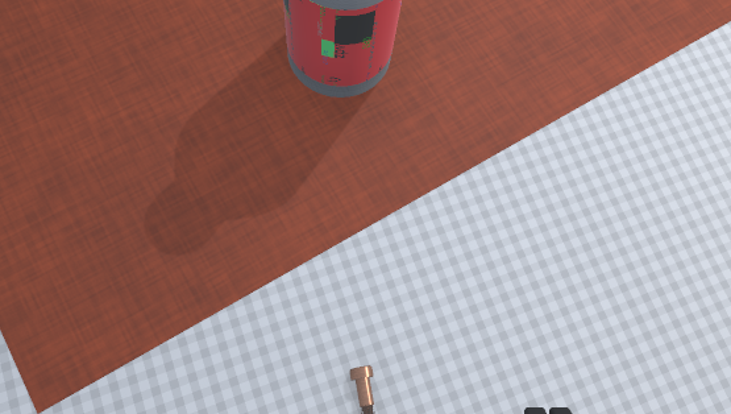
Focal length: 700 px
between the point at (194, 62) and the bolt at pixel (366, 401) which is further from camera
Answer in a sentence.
That would be the point at (194, 62).
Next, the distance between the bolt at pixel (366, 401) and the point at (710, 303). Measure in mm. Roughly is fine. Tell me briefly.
Somewhere around 210 millimetres.
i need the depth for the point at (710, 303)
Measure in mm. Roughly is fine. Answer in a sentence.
I'd say 409 millimetres.
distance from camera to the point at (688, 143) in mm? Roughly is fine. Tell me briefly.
Somewhere near 440 millimetres.
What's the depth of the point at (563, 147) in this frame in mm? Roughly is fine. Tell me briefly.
Estimated at 434 millimetres.
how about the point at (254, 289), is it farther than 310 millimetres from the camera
Yes
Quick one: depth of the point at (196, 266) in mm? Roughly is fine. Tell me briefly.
Roughly 396 millimetres from the viewpoint.
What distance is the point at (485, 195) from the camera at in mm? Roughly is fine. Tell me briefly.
421 millimetres, roughly.
